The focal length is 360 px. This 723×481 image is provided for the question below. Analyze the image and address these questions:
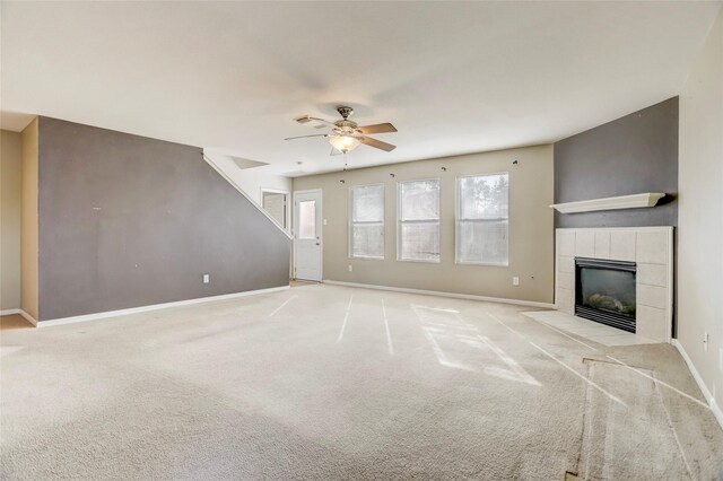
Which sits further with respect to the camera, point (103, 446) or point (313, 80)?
point (313, 80)

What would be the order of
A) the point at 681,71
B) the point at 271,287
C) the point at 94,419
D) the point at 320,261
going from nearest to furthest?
the point at 94,419
the point at 681,71
the point at 271,287
the point at 320,261

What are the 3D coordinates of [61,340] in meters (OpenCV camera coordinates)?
(-3.09, 1.03, 3.71)

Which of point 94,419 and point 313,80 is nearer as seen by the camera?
point 94,419

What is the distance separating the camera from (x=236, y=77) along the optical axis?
3.13 m

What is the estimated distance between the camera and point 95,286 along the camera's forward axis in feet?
15.1

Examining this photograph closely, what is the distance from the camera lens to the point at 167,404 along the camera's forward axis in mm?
2312

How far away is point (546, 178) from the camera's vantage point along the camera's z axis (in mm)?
5395

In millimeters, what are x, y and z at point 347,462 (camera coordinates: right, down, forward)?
(-68, 1074, 1740)

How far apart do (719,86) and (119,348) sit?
5.15m

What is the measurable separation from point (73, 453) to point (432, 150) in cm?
541

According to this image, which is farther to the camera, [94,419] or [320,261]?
[320,261]

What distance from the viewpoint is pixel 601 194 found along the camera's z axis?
446 cm

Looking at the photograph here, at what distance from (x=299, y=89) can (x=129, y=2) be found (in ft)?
4.85

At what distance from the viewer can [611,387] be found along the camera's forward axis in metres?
2.58

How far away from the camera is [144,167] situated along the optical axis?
509 cm

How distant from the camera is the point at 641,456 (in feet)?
5.87

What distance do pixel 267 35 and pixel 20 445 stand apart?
2770 millimetres

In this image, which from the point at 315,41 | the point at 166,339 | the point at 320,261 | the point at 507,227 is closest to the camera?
the point at 315,41

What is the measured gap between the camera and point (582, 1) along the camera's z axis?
2.12m

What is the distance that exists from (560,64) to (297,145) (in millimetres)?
3660

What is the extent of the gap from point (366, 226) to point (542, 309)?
3.61 meters

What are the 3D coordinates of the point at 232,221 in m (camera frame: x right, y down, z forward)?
(-2.23, -0.32, 6.21)
